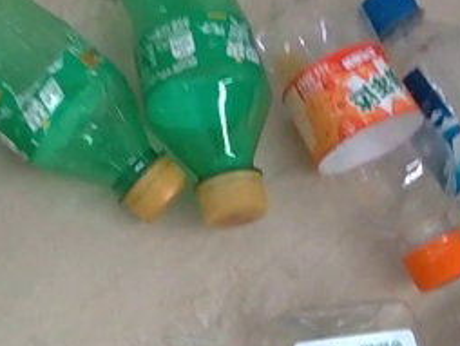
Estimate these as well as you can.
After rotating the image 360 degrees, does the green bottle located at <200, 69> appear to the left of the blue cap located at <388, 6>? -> Yes.
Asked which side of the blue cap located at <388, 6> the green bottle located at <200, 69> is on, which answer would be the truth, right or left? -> Left.
